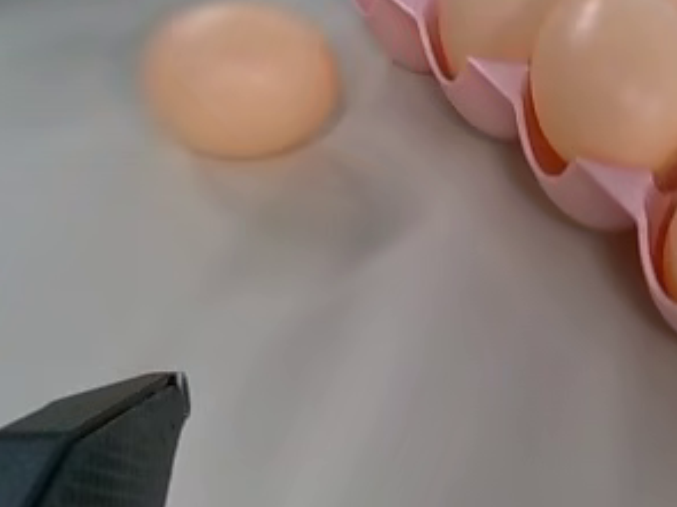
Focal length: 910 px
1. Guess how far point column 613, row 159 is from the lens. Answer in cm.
Depth: 19.7cm.
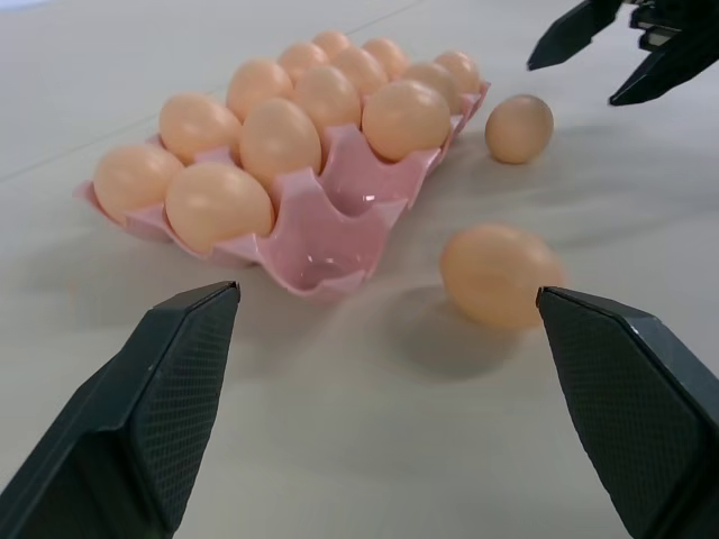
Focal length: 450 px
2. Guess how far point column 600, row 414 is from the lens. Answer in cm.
Depth: 7.7cm.
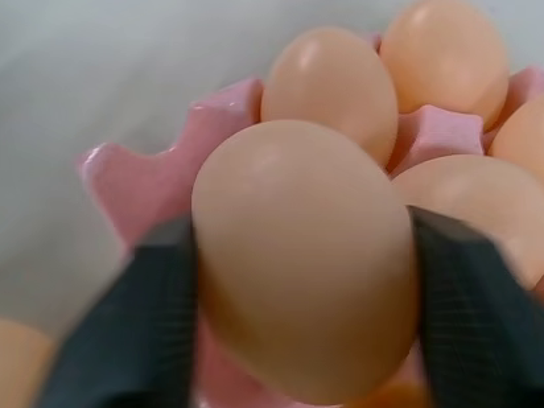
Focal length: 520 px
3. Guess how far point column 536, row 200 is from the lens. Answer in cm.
Depth: 11.7cm.
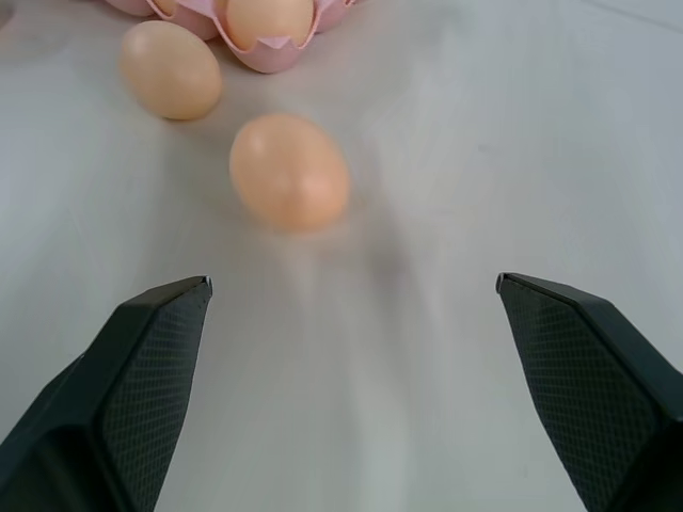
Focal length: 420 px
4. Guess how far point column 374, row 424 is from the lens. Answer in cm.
Depth: 13.7cm.
